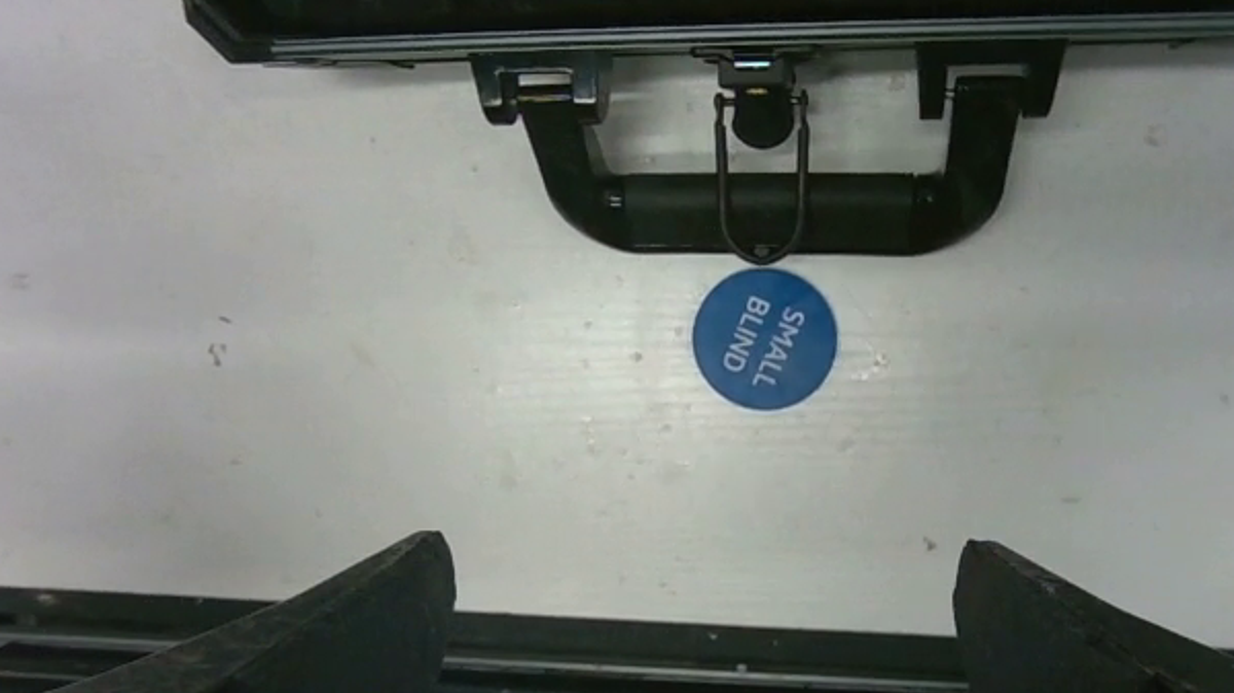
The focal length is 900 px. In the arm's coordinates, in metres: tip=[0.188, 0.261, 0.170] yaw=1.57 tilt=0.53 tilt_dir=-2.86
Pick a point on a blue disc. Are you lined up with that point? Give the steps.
Blue disc: at (766, 319)
Where the gripper would land: (787, 329)
Error right in the picture ≈ -0.007 m
Error up in the picture ≈ 0.003 m
Picture right, in the arm's axes = (cos(yaw), sin(yaw)) = (cos(1.57), sin(1.57)) = (0.001, 1.000)
Picture up, in the arm's axes = (-sin(yaw), cos(yaw)) = (-1.000, 0.001)
Move = error right × picture right + error up × picture up = -0.007 × (0.001, 1.000) + 0.003 × (-1.000, 0.001) = (-0.003, -0.007) m
Goal = tip + move = (0.188, 0.261) + (-0.003, -0.007) = (0.185, 0.254) m
Distance to move = √((-0.003)² + (-0.007)²) = 0.008 m
Lined up (within 0.02 m)? 0.008 < 0.02, so yes
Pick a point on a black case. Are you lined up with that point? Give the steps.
Black case: at (529, 15)
Where the gripper would land: (787, 329)
Error right in the picture ≈ -0.068 m
Error up in the picture ≈ 0.094 m
Picture right, in the arm's axes = (cos(yaw), sin(yaw)) = (cos(1.57), sin(1.57)) = (0.001, 1.000)
Picture up, in the arm's axes = (-sin(yaw), cos(yaw)) = (-1.000, 0.001)
Move = error right × picture right + error up × picture up = -0.068 × (0.001, 1.000) + 0.094 × (-1.000, 0.001) = (-0.094, -0.068) m
Goal = tip + move = (0.188, 0.261) + (-0.094, -0.068) = (0.094, 0.193) m
Distance to move = √((-0.094)² + (-0.068)²) = 0.116 m
Lined up (within 0.02 m)? 0.116 ≥ 0.02, so no
